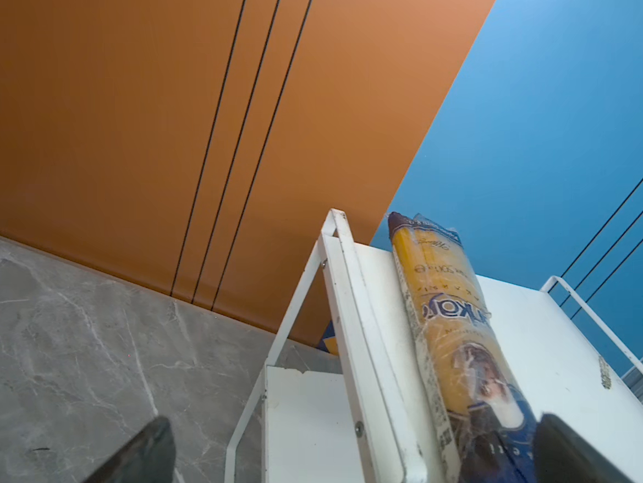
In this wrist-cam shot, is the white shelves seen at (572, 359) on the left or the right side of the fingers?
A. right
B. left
A. right
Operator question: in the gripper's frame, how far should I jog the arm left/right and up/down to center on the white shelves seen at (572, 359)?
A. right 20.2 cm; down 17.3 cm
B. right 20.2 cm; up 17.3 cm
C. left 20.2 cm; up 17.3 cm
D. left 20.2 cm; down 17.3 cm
A. right 20.2 cm; down 17.3 cm
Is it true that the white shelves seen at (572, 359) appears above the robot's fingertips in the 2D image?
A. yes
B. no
A. yes
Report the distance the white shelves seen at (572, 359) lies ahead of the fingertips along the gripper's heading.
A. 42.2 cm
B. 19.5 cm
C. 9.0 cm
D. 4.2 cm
B. 19.5 cm
